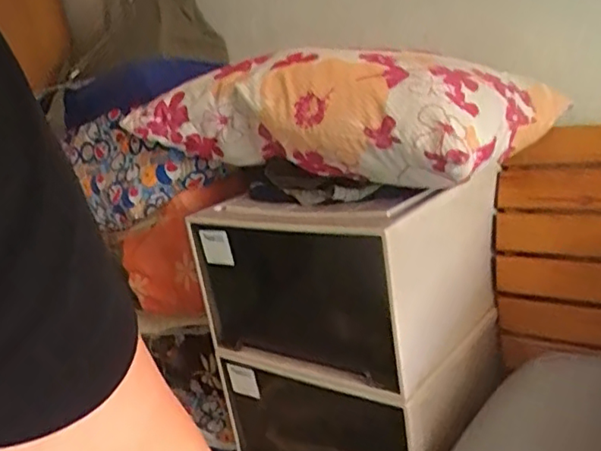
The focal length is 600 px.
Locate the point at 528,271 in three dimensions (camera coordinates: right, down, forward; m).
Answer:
(0.435, 0.088, 1.142)

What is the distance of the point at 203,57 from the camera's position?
134.7cm

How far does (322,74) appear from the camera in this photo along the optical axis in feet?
2.958

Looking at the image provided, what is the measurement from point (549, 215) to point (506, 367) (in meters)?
0.334

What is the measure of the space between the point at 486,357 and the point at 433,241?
0.896 ft

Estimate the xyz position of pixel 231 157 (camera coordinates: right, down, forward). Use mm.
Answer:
(-128, -125, 1105)

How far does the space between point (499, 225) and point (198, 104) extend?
1.954ft

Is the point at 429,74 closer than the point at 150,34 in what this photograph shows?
Yes

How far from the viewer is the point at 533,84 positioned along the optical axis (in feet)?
3.519

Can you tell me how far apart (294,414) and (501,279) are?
479 mm

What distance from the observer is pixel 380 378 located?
0.950 meters

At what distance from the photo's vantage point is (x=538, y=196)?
43.40 inches

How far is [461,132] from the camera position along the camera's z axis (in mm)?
783

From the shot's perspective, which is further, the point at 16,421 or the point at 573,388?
the point at 573,388

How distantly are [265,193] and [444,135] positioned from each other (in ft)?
1.495

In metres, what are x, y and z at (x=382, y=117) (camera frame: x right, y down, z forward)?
(0.111, -0.146, 0.809)

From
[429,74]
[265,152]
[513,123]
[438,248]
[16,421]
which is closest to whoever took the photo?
[16,421]

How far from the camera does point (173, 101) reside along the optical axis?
1063mm

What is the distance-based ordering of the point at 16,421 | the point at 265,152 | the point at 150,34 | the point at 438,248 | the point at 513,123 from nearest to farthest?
the point at 16,421 → the point at 513,123 → the point at 265,152 → the point at 438,248 → the point at 150,34

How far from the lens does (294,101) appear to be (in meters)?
0.896

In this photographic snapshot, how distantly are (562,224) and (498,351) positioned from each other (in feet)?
1.001

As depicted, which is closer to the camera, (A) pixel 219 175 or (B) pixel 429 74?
(B) pixel 429 74

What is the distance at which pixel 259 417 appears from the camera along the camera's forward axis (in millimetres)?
1192
